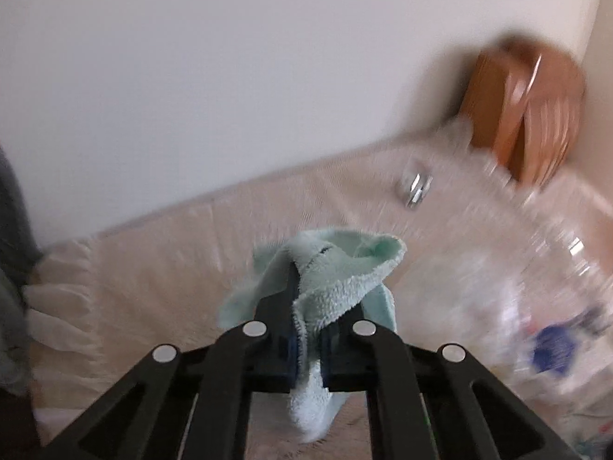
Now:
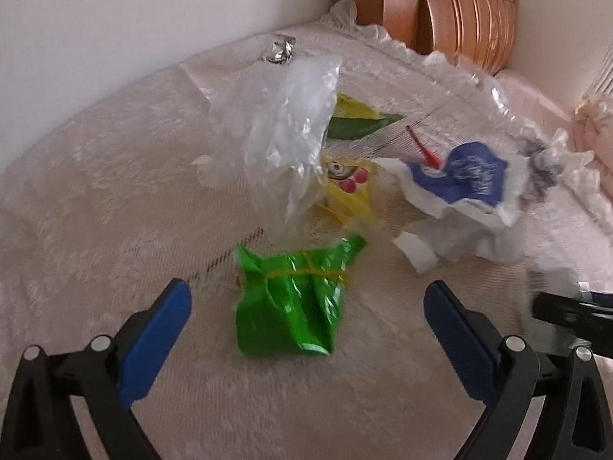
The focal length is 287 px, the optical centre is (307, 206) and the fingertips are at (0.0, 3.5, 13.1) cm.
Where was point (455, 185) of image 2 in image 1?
[539, 356]
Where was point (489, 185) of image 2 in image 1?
[564, 361]
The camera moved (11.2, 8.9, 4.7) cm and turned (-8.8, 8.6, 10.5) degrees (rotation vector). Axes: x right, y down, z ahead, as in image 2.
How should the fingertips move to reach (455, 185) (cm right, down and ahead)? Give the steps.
In image 1: (539, 356)
Lens distortion: too large to triangulate
Depth by eye ≈ 17.6 cm
Right of the camera ≈ 10.1 cm
Down from the camera ≈ -1.5 cm
From the fingertips = (right, down, depth) - fingertips = (10.1, -1.5, 17.6) - (0.0, 3.5, 13.1) = (10.1, -5.0, 4.5) cm
Would the fingertips close on that exact spot? no
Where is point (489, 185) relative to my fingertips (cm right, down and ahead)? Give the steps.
In image 1: (564, 361)
Lens distortion: too large to triangulate
Depth by eye ≈ 15.8 cm
Right of the camera ≈ 11.9 cm
Down from the camera ≈ -1.4 cm
From the fingertips = (right, down, depth) - fingertips = (11.9, -1.4, 15.8) - (0.0, 3.5, 13.1) = (11.9, -4.9, 2.7) cm
Would the fingertips close on that exact spot? no
